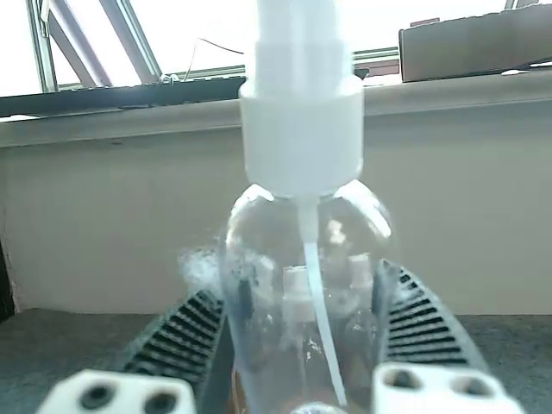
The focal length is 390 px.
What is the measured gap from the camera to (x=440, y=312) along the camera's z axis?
9.0cm

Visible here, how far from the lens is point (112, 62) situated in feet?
3.034

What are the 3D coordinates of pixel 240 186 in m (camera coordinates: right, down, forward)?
(-0.043, -0.024, 0.468)

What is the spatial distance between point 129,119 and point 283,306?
0.412 metres

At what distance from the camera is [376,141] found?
1.399 ft

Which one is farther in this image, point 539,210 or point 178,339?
point 539,210

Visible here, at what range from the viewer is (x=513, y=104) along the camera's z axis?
0.393 m

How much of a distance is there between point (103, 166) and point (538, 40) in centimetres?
48.5

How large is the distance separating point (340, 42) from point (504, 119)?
404 millimetres

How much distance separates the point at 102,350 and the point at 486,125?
48.9 cm

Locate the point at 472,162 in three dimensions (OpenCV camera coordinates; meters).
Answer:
(0.208, -0.046, 0.413)

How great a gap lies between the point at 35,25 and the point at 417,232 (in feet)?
2.231

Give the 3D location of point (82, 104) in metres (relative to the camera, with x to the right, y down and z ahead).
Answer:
(-0.215, -0.113, 0.435)

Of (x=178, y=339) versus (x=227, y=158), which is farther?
(x=227, y=158)

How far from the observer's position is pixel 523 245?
1.385 ft

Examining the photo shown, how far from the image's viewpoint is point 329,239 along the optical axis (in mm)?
83

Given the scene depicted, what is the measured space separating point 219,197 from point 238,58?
50.7 cm

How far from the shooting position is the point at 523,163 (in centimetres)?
40.4

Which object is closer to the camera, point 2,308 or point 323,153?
point 323,153

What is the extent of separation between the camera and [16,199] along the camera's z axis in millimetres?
533

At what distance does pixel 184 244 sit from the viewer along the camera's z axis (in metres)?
0.499

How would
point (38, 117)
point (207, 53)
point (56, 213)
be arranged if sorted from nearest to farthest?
point (38, 117) < point (56, 213) < point (207, 53)

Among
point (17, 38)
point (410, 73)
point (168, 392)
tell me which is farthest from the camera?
point (17, 38)
